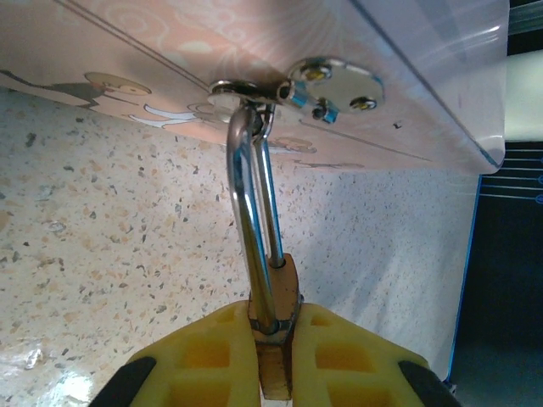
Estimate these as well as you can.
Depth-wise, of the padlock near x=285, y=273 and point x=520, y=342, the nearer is the padlock near x=285, y=273.
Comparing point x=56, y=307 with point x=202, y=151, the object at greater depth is point x=202, y=151.
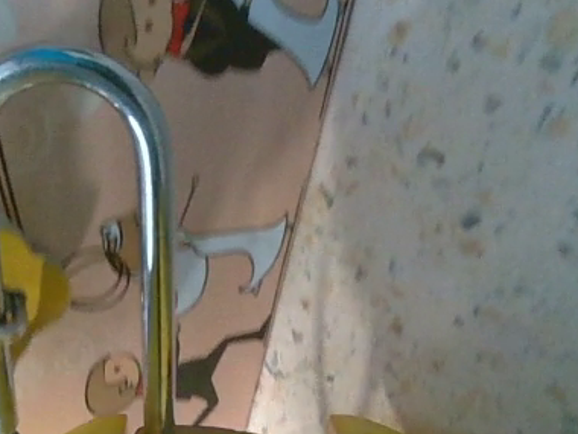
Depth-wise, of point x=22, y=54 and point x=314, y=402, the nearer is point x=22, y=54.
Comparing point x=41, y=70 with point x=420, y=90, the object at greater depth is point x=420, y=90.
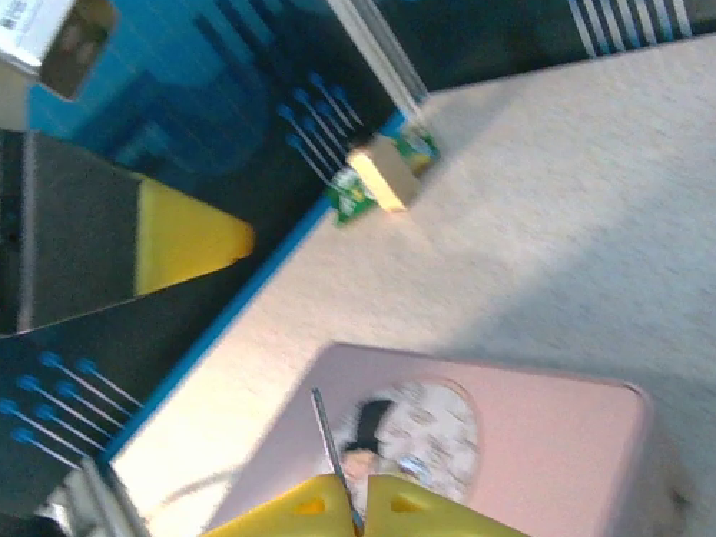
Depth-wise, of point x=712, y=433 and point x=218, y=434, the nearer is point x=712, y=433.
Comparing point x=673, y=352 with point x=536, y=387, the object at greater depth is point x=673, y=352.
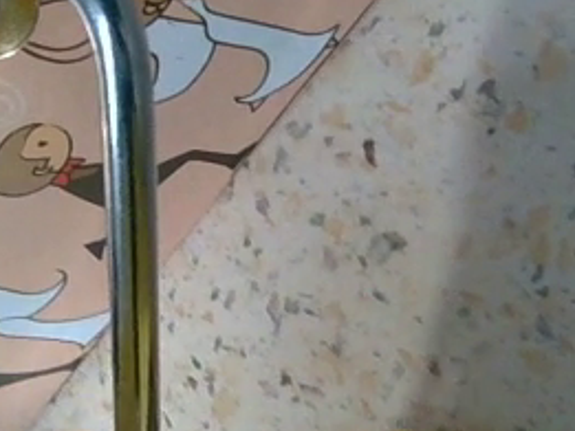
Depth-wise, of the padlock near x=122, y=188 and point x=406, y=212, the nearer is the padlock near x=122, y=188.
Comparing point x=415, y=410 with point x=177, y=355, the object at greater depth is point x=177, y=355.
